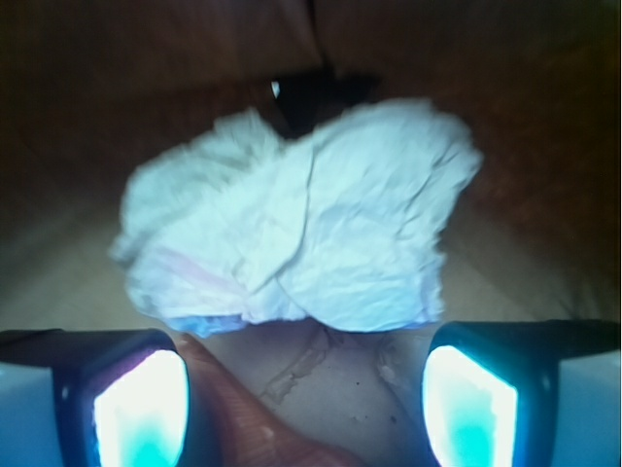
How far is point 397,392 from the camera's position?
0.305 ft

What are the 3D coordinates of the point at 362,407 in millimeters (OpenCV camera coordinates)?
(20, 49, 92)

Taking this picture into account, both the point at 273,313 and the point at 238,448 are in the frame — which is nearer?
the point at 273,313

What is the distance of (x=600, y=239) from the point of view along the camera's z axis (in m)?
0.087

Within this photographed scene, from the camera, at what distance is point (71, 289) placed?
0.104 meters

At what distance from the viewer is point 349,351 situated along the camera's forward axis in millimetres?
97

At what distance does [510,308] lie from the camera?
102 mm

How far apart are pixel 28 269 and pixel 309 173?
0.104 metres

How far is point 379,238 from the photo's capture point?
0.057m

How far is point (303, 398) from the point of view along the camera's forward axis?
0.093m

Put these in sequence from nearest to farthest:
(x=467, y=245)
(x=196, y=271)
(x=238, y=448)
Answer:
(x=196, y=271), (x=238, y=448), (x=467, y=245)

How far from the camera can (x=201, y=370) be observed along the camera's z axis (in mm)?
91

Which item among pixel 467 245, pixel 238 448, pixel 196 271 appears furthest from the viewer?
pixel 467 245

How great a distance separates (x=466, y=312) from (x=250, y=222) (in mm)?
82

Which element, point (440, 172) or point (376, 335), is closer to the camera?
point (440, 172)

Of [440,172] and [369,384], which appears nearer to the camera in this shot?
[440,172]

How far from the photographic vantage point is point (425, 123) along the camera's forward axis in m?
0.062

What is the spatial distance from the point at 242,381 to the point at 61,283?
70 mm

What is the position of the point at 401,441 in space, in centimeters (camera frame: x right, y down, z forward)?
(3.0, 5.8, 8.8)

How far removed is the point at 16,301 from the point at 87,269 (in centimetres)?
2.6

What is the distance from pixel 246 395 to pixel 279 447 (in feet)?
0.054

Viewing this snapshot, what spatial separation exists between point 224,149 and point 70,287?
0.270ft

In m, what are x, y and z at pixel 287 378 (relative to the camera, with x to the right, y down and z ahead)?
(-0.002, 0.042, 0.095)
